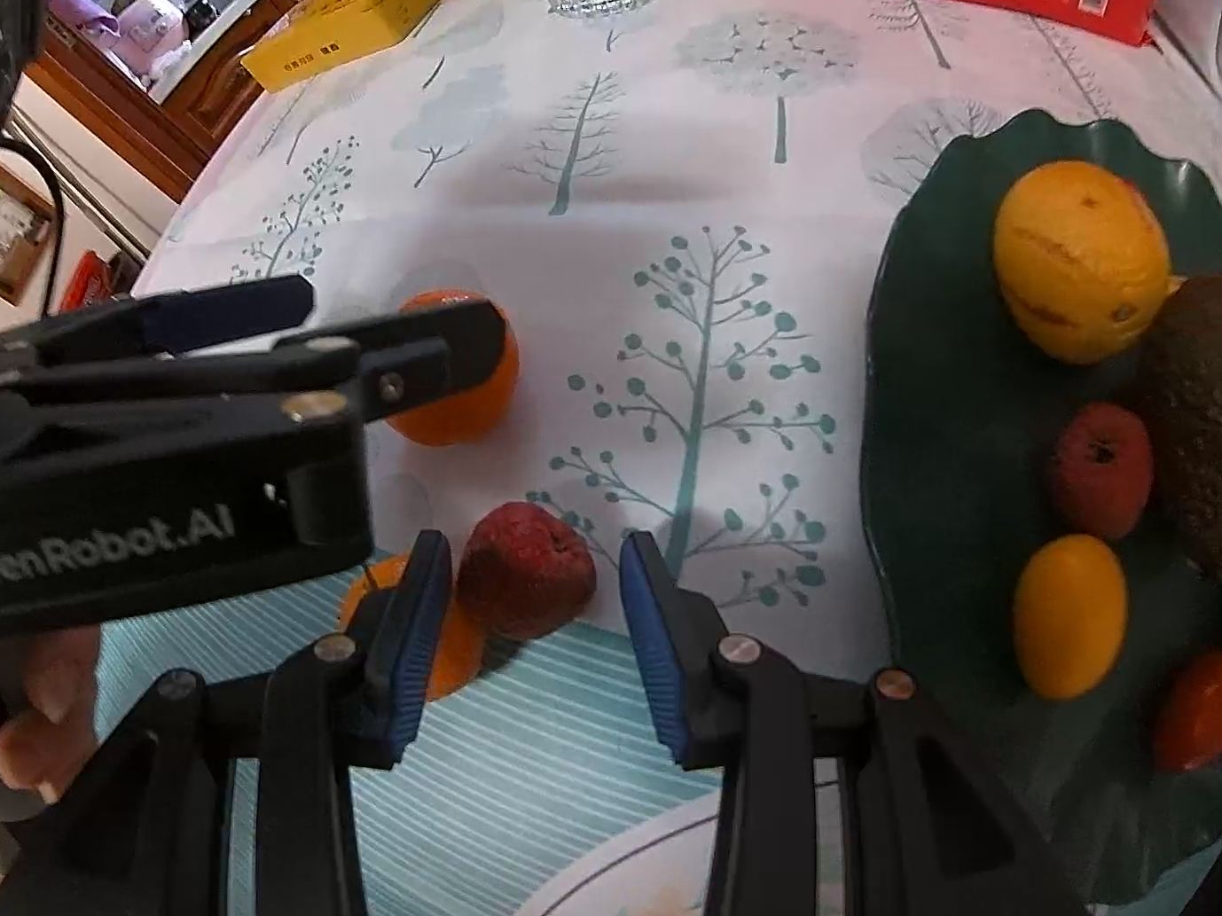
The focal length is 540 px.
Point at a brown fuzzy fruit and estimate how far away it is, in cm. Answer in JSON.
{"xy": [524, 572], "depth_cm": 11.6}
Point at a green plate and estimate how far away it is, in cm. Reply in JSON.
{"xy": [967, 408], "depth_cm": 10.2}
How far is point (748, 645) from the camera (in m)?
0.08
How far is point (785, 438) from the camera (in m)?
0.13
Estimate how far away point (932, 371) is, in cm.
10.4
